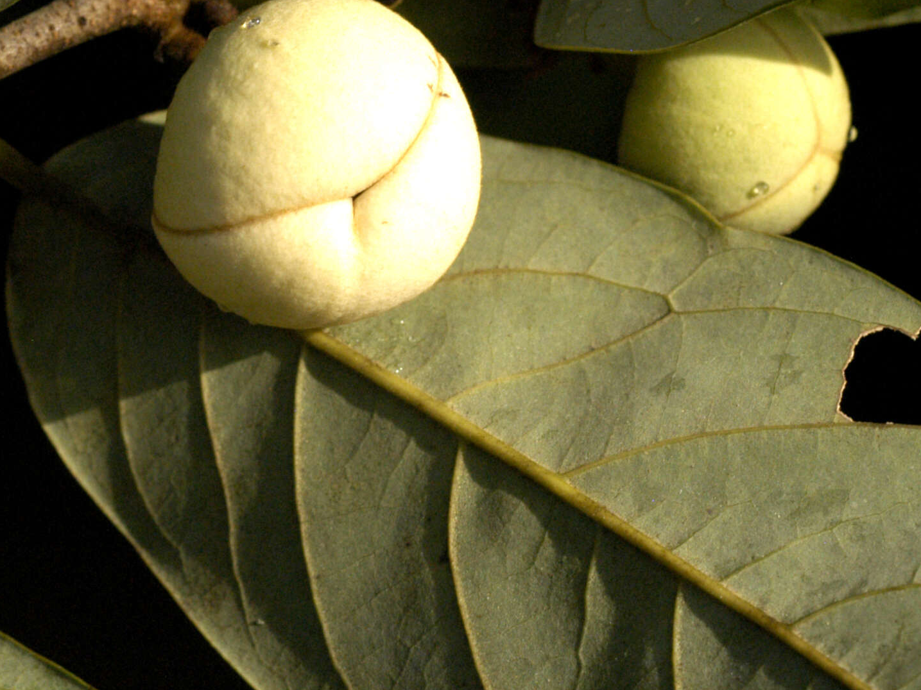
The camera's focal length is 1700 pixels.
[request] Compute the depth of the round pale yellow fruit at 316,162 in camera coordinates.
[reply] Approximately 124 millimetres.
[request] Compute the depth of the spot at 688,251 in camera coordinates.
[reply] Approximately 143 millimetres.
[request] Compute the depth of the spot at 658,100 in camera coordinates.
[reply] Approximately 148 millimetres.
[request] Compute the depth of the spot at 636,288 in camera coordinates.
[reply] Approximately 142 millimetres.
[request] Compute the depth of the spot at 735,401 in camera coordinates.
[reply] Approximately 140 millimetres.
